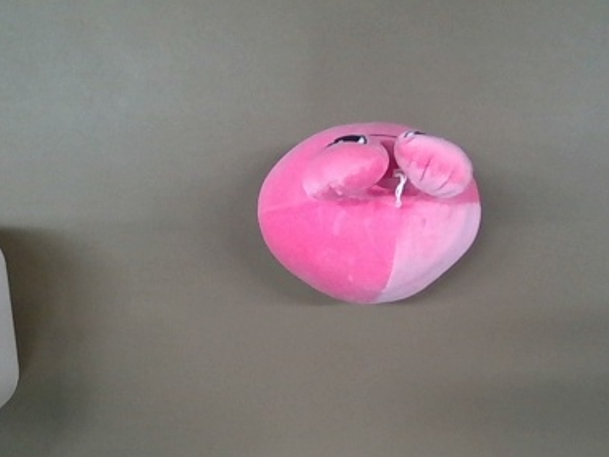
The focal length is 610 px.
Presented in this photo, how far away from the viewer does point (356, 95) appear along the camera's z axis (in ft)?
1.91

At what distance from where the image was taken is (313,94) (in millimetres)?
586

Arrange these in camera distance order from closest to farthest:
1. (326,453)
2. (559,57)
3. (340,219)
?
(340,219)
(559,57)
(326,453)

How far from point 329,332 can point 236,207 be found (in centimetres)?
15.4

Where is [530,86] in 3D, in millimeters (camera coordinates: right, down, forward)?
(210, -132, 571)

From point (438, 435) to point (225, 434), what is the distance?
221 millimetres

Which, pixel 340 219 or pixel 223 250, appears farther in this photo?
pixel 223 250

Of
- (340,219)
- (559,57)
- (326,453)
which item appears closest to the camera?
(340,219)

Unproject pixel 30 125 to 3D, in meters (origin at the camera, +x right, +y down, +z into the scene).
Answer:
(-0.265, -0.099, 0.609)

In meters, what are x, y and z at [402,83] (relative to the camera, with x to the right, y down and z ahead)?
(0.092, -0.135, 0.579)

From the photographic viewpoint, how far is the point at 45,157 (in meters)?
0.61

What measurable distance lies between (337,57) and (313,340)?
0.27 metres

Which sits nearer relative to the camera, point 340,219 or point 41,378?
point 340,219

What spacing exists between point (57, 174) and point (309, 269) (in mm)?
284

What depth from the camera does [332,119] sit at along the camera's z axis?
0.59 m

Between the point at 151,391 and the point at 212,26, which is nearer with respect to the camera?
the point at 212,26

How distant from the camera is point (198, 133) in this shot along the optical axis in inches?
23.54

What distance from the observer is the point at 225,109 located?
59.4 cm

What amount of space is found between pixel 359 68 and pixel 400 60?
0.04 meters

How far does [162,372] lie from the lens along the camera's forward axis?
62.6 cm

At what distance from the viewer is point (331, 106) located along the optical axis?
0.59m

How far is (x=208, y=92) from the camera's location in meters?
0.59

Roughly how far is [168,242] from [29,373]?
0.21 metres
